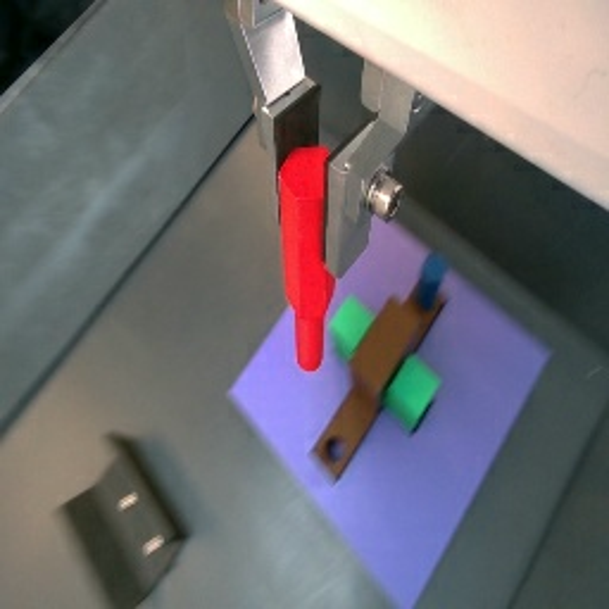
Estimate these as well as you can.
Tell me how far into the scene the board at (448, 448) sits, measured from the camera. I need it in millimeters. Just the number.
349
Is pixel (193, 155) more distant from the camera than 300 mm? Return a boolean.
True
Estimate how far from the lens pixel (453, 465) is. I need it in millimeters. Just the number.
345
